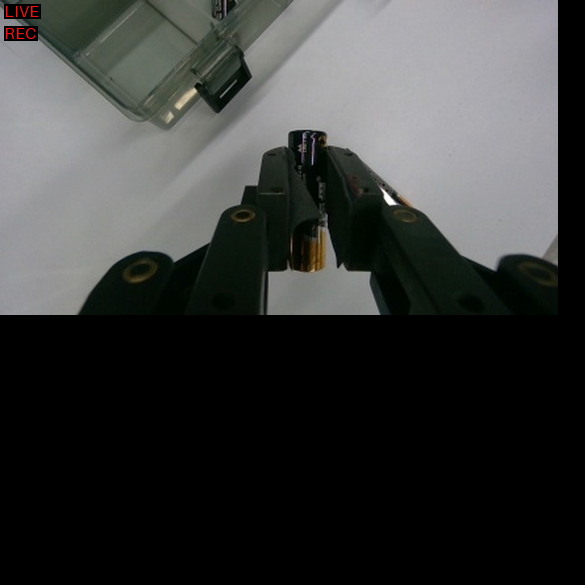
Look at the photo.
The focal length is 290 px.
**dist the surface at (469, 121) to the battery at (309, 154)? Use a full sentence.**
Between the surface at (469, 121) and the battery at (309, 154), the distance is 0.120m.

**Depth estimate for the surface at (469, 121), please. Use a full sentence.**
The surface at (469, 121) lies at roughly 0.160m from the camera.

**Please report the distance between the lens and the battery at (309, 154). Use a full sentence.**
The camera sees the battery at (309, 154) at a depth of 0.093m.

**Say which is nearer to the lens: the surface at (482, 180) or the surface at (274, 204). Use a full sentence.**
Of the surface at (482, 180) and the surface at (274, 204), nearest the camera position is the surface at (274, 204).

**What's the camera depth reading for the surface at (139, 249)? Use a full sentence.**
The surface at (139, 249) appears at a camera distance of 0.140m.

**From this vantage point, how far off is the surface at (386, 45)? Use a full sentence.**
The surface at (386, 45) has a depth from the camera of 0.163m.

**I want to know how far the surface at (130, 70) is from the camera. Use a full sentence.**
Measured from the camera, the surface at (130, 70) is 0.150m away.

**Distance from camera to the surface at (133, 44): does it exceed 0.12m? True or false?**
true

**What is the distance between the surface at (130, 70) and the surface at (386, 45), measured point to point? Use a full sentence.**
The segment joining the surface at (130, 70) and the surface at (386, 45) has a length of 0.142m.

